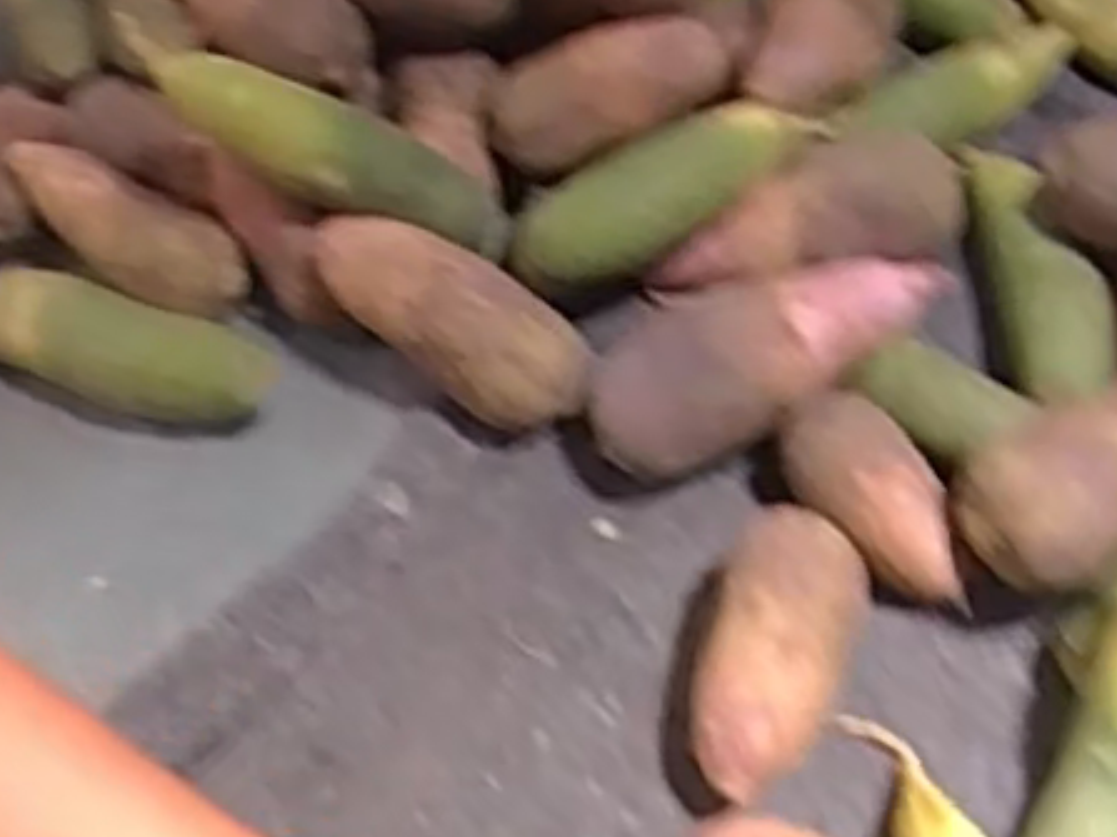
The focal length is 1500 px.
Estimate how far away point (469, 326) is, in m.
0.782
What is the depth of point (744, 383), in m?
0.739
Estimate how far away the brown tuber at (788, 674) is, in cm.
69.5
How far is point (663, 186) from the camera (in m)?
0.826
